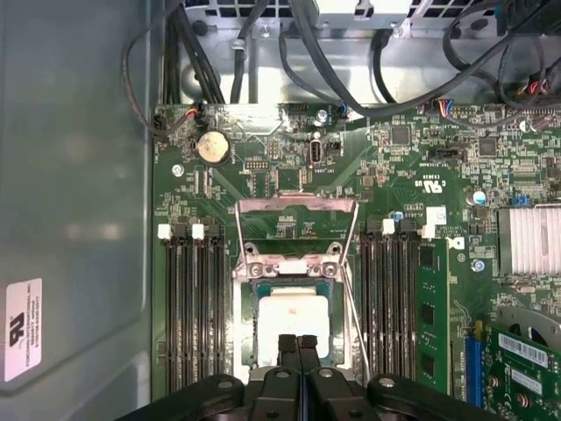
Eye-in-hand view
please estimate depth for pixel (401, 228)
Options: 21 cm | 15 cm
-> 21 cm
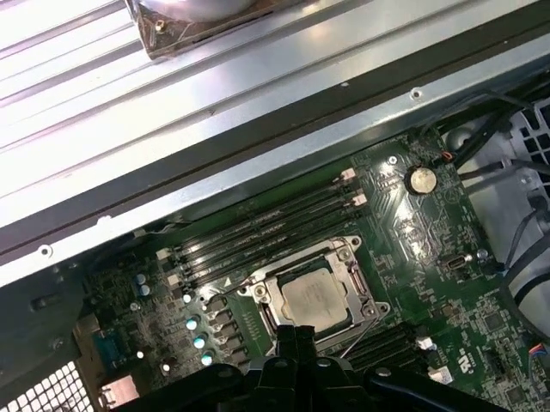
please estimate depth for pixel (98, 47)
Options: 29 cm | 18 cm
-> 29 cm
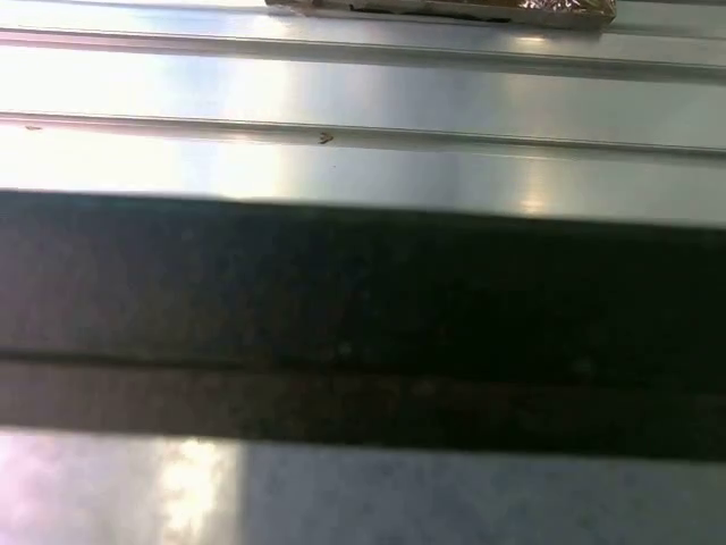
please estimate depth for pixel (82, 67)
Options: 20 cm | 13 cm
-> 20 cm
